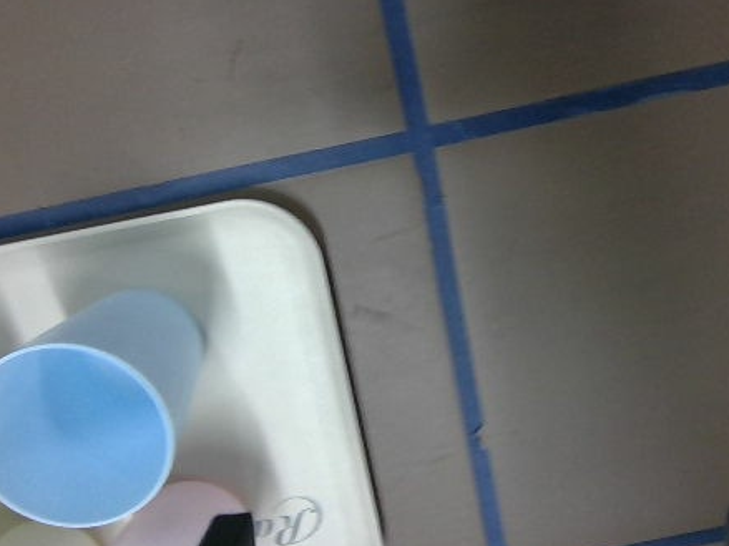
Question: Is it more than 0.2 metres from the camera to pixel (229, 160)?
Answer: Yep

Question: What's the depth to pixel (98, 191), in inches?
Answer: The depth is 14.2 inches.

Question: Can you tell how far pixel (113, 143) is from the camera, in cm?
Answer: Roughly 35.3 centimetres from the viewpoint.

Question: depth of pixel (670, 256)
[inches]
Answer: Around 14.1 inches.

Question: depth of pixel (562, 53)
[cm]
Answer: Pixel (562, 53) sits about 32.9 centimetres away.

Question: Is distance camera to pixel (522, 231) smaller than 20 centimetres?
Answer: Nope

